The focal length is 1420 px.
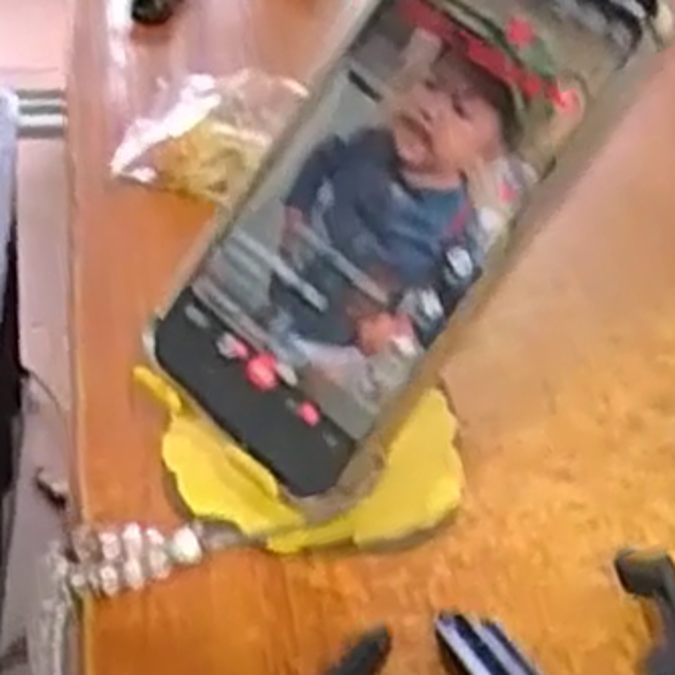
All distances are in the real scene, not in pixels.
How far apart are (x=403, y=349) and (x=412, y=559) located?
2.85 inches

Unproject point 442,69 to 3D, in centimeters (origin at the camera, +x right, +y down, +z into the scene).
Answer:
(2.9, -7.4, 38.5)

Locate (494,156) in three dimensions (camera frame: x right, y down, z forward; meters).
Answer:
(0.042, -0.048, 0.375)

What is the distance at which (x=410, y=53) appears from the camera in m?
0.390

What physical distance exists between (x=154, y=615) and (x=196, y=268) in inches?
3.79

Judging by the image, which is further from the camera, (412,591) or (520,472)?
(520,472)

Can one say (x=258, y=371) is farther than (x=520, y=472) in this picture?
No

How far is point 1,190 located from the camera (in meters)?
1.044

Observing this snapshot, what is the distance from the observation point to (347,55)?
0.409 meters

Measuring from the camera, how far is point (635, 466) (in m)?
0.462

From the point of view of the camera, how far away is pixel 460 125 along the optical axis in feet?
1.250

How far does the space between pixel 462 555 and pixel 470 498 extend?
21 millimetres

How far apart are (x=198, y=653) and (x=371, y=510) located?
70mm

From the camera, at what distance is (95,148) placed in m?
0.554

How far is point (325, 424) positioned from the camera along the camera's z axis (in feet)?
1.269

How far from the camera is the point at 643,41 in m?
0.360

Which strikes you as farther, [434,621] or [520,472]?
[520,472]

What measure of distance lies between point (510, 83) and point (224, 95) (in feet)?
0.660

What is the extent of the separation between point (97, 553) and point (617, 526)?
0.513ft

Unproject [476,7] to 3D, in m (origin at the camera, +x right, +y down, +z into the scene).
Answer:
(0.039, -0.092, 0.389)

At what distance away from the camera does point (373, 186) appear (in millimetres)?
389
